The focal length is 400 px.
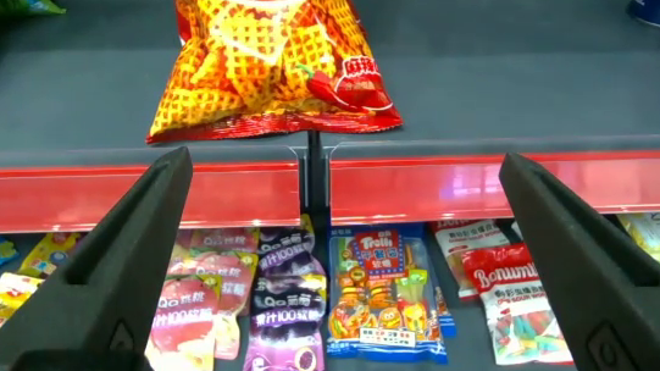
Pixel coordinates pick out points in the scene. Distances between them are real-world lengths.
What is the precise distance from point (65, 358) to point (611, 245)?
0.106 m

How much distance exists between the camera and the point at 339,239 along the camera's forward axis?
677 mm

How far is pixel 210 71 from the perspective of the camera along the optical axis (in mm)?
214

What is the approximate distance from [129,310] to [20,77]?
319 mm

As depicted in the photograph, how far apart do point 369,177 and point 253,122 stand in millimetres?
77

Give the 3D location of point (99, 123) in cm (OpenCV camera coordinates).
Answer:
(-15.5, -4.1, 26.2)

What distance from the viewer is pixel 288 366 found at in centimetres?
56.0

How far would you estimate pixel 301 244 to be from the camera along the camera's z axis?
68.3 cm

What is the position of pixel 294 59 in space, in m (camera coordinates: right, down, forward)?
(-0.020, -0.069, 0.219)

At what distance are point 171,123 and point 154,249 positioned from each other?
6.01 inches

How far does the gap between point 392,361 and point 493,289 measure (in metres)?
0.193

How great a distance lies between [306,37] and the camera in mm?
219

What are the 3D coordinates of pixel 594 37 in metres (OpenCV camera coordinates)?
(0.239, -0.134, 0.365)

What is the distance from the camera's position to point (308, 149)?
24.7cm

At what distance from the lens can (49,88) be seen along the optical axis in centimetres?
29.1

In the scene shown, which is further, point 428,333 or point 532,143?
point 428,333

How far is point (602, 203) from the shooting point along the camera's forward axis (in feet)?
0.858

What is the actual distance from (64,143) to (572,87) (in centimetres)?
35.9

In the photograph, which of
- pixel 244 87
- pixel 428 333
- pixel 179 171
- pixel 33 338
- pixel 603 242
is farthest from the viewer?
pixel 428 333

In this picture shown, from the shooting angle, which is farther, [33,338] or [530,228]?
[530,228]

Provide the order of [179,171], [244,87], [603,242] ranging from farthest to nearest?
1. [244,87]
2. [179,171]
3. [603,242]

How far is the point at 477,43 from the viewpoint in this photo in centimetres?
35.1

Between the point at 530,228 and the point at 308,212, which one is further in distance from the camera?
the point at 308,212
